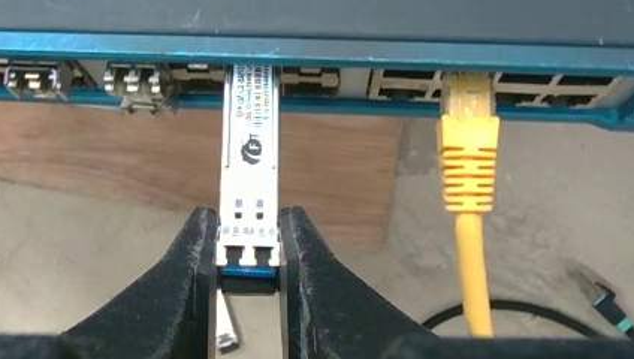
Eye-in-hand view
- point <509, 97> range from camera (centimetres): 17.1
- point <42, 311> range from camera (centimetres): 45.0
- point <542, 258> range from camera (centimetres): 41.3
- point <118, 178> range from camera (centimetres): 45.0
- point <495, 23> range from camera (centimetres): 14.3
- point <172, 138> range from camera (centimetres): 45.0
